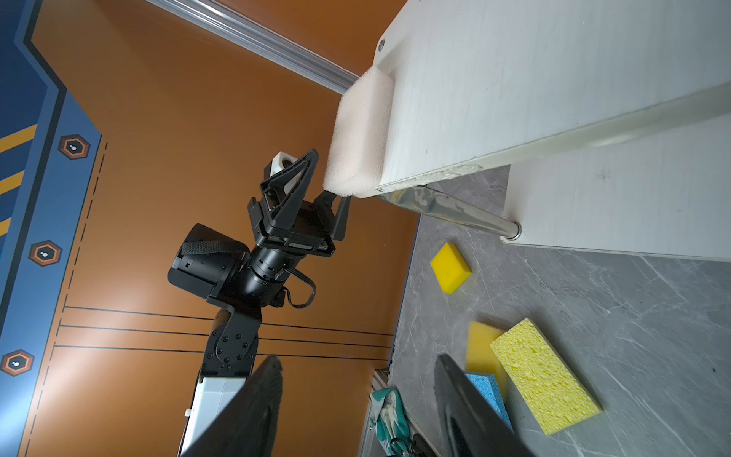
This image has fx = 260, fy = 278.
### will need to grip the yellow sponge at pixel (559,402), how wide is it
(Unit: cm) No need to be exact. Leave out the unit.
7

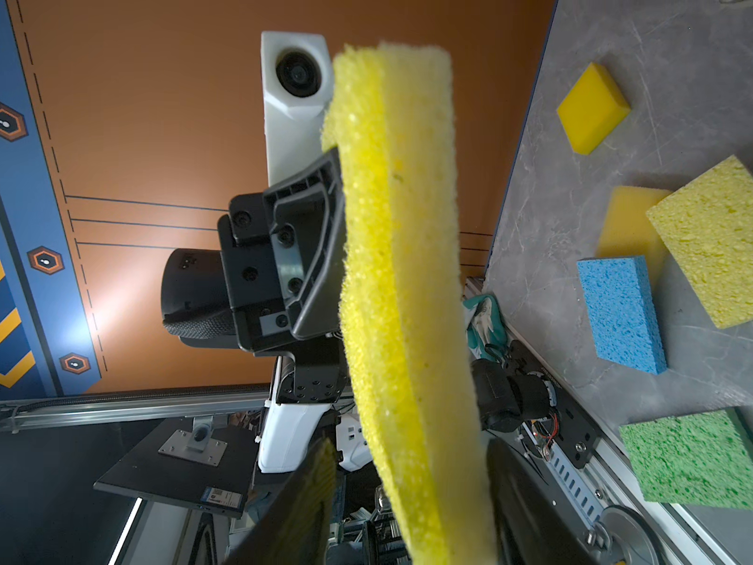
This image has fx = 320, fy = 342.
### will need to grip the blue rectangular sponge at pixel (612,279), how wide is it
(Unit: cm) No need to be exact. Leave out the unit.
7

